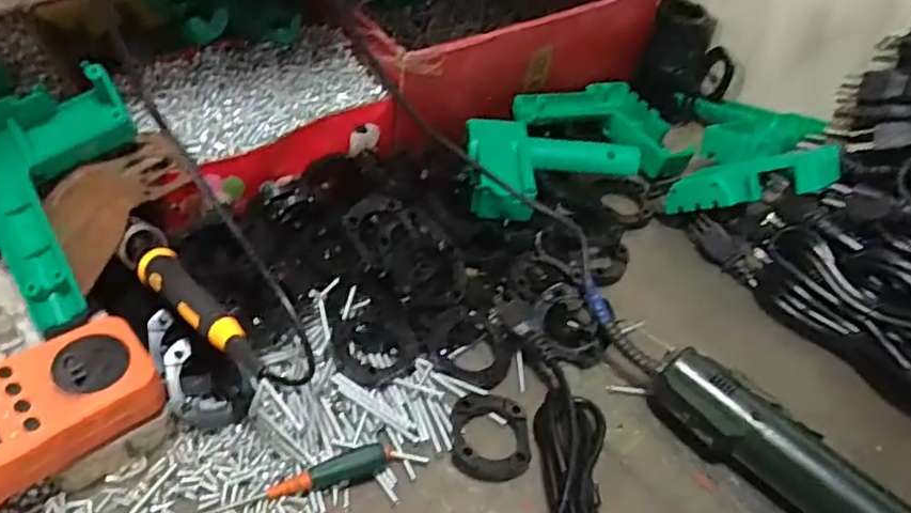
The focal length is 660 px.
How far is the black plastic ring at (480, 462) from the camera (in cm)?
41.9
